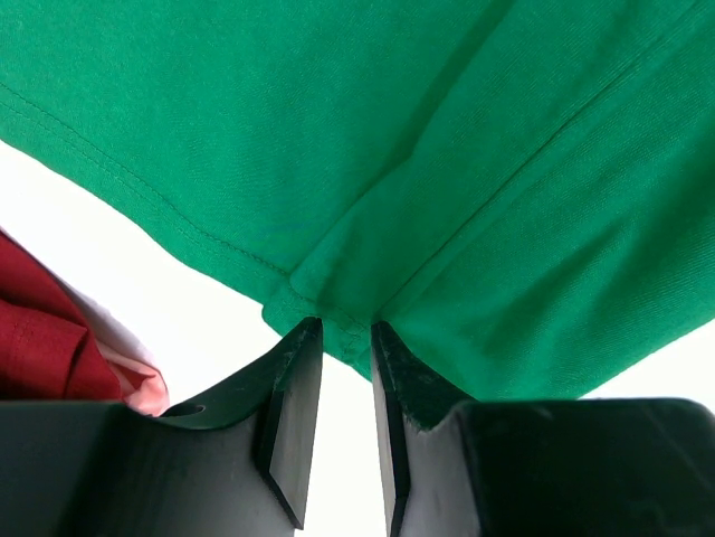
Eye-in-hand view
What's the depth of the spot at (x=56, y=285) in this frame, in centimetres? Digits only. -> 20.5
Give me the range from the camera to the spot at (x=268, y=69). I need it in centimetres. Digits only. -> 11.8
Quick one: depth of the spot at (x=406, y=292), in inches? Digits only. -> 5.8
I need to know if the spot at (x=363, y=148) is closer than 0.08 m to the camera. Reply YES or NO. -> NO
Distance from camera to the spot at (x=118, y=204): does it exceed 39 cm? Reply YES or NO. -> NO
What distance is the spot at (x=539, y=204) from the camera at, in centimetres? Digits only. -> 12.1
